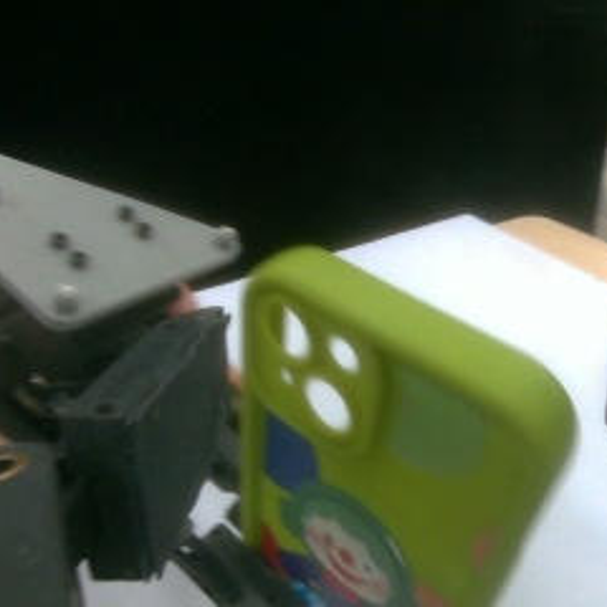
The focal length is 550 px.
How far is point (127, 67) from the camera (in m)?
0.792
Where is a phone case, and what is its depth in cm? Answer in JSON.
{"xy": [405, 421], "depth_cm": 10.8}
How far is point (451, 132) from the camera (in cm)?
130.1
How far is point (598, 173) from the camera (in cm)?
137.3
